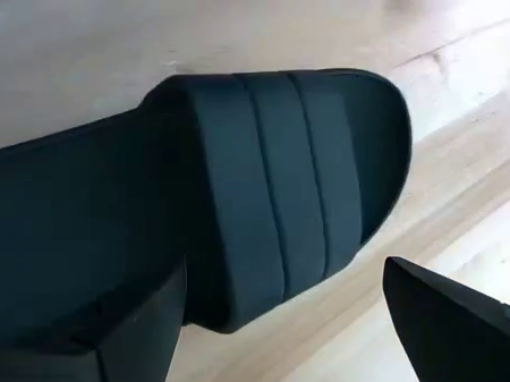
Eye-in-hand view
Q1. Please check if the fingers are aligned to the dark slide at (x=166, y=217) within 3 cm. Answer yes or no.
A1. no

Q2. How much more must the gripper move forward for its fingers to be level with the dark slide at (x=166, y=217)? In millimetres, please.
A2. 24 mm

